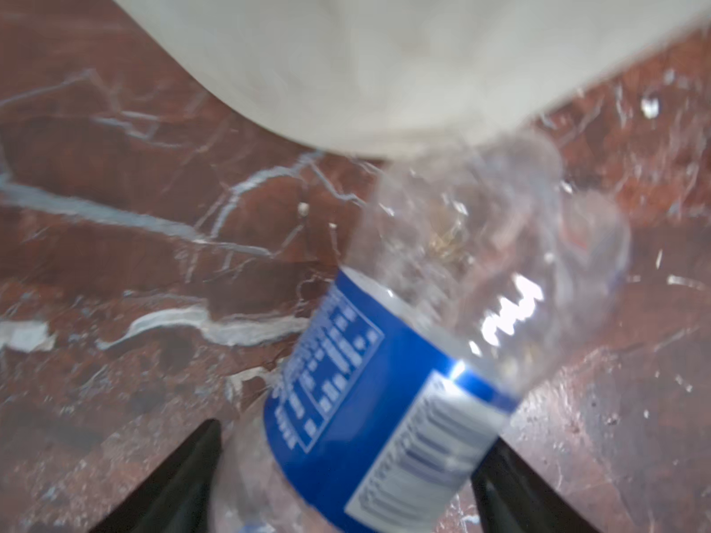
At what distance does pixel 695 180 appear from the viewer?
0.121 m

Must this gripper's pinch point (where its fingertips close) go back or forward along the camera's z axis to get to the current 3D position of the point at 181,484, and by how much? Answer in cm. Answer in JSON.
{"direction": "back", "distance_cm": 2.5}

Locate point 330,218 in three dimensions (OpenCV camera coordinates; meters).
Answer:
(-0.010, -0.018, 0.116)

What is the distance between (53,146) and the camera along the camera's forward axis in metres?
0.111

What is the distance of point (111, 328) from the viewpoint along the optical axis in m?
0.115

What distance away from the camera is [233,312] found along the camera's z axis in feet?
0.382

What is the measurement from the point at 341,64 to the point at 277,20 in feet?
0.094

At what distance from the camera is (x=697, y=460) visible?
12.6cm

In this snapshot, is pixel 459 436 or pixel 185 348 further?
pixel 185 348

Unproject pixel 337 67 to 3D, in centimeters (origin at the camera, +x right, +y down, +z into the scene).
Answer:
(-0.7, -7.1, 11.3)

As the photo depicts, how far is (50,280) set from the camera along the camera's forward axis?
0.371ft

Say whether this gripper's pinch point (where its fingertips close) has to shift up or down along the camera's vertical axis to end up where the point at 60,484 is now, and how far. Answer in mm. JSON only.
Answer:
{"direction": "down", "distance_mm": 34}

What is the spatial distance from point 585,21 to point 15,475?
0.281 m

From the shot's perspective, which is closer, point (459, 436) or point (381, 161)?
point (459, 436)

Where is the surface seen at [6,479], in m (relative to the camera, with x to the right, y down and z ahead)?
(-0.144, 0.082, 0.117)

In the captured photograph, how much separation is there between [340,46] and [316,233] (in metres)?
0.067

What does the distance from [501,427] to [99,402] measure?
14.5cm

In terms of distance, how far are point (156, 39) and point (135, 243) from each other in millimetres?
74

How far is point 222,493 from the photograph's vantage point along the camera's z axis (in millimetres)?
77

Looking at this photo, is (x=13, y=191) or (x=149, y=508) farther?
(x=13, y=191)

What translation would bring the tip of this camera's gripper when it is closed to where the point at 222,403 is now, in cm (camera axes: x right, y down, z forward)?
(-5.0, 0.2, 2.3)

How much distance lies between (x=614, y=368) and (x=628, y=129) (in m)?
0.087

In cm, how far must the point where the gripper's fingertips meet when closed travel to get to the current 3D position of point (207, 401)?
6.0

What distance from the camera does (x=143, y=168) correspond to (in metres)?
0.112

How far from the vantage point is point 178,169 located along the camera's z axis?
11.3 cm
